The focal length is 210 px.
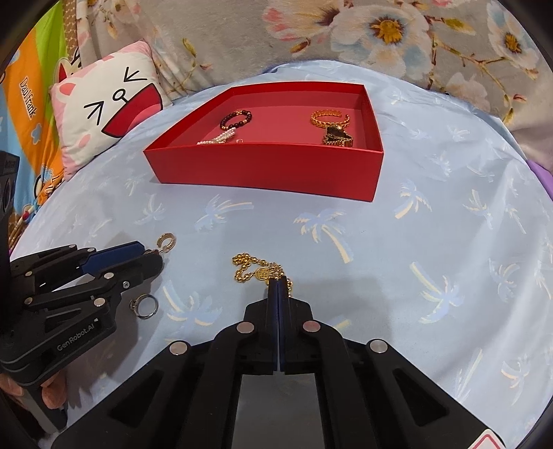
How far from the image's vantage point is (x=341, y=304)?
120mm

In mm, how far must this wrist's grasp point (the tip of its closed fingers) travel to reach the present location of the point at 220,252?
55

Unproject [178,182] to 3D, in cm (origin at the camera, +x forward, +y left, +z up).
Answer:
(22.2, 11.4, 5.7)

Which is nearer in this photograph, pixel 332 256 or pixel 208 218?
pixel 332 256

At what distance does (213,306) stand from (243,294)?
0.022 meters

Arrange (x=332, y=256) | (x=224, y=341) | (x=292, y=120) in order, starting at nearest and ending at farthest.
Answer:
(x=224, y=341) < (x=332, y=256) < (x=292, y=120)

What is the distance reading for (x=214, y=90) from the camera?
0.440 metres

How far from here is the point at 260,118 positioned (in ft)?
1.025

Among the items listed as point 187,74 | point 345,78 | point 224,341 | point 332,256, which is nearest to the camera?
point 224,341

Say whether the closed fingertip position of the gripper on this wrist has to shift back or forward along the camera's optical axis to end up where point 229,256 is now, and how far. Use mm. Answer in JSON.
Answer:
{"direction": "forward", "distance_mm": 23}

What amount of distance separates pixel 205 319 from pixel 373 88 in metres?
0.425

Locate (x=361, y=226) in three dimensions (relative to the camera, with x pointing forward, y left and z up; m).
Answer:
(0.156, -0.064, 0.005)

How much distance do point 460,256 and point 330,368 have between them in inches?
5.75

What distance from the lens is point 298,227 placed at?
16.2cm

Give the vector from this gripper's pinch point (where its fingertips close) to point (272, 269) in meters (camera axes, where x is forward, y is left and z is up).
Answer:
(0.012, 0.005, 0.012)

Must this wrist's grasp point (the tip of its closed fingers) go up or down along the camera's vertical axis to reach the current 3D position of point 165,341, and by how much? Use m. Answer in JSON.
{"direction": "down", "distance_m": 0.034}

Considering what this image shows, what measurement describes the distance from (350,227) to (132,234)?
0.666ft

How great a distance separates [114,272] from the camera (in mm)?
106

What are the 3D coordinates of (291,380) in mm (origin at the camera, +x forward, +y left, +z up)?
(94, -7, -79)

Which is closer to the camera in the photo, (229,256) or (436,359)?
(436,359)

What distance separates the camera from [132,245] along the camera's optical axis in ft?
0.478

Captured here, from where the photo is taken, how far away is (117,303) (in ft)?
0.308

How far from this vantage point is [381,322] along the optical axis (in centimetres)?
10.8

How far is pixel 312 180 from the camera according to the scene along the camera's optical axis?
0.564ft

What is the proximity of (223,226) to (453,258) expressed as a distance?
18.8 cm

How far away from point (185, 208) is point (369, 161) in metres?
0.168

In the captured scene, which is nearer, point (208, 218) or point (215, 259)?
point (215, 259)
